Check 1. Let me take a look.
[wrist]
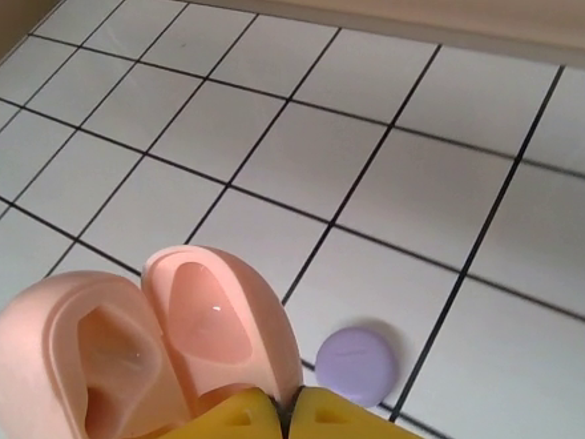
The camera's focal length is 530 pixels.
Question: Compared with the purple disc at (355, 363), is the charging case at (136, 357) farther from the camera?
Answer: no

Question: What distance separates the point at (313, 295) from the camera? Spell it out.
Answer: thirty-six centimetres

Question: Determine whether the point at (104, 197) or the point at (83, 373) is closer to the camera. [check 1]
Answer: the point at (83, 373)

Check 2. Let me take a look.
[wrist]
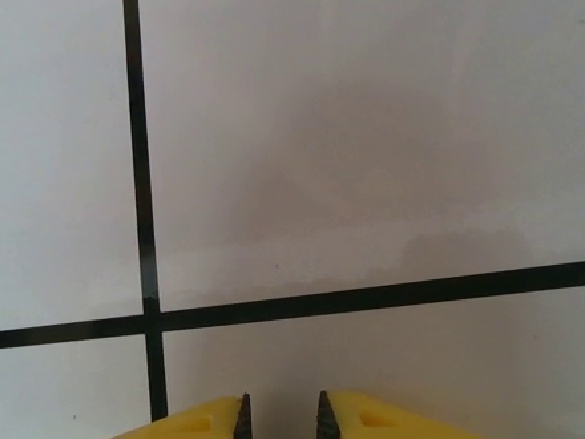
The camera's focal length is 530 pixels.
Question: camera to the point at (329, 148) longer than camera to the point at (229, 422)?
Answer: yes

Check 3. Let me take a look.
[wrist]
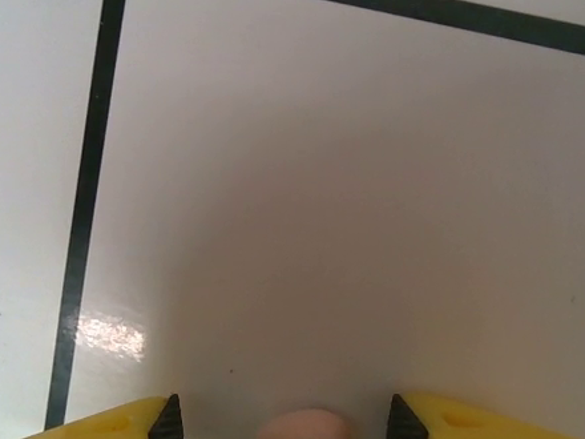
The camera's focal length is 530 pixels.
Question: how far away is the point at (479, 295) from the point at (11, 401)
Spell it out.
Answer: nine centimetres

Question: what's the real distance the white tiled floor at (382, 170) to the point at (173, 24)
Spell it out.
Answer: four centimetres

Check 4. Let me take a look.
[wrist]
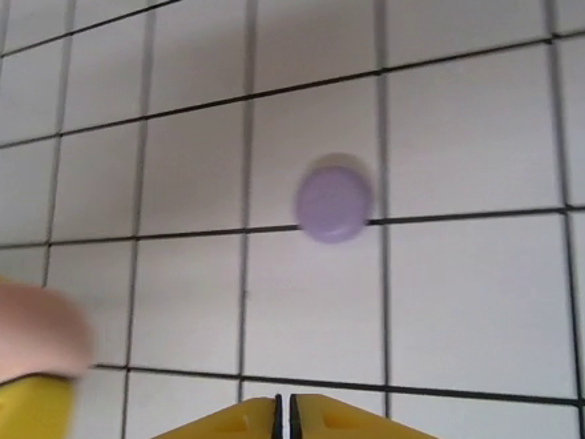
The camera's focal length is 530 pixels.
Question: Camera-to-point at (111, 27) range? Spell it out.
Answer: forty-seven centimetres

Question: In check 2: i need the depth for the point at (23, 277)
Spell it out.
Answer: twelve centimetres

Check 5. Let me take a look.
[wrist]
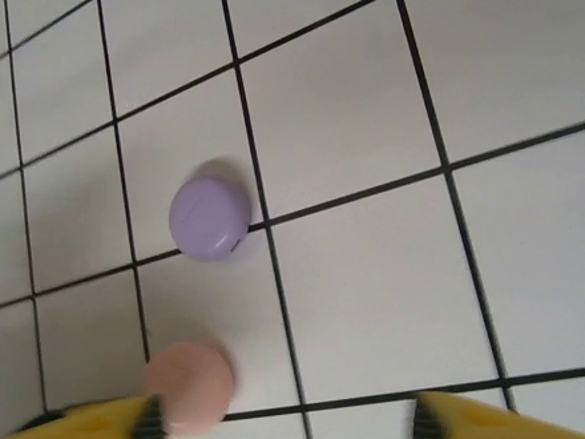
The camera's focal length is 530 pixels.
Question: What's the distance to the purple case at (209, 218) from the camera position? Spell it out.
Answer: twenty-nine centimetres

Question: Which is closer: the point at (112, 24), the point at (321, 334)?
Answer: the point at (321, 334)

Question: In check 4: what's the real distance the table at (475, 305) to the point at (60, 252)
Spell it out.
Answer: thirty-four centimetres

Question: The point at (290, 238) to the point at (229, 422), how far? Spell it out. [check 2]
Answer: four centimetres

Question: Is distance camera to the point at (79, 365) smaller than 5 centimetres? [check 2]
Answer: no

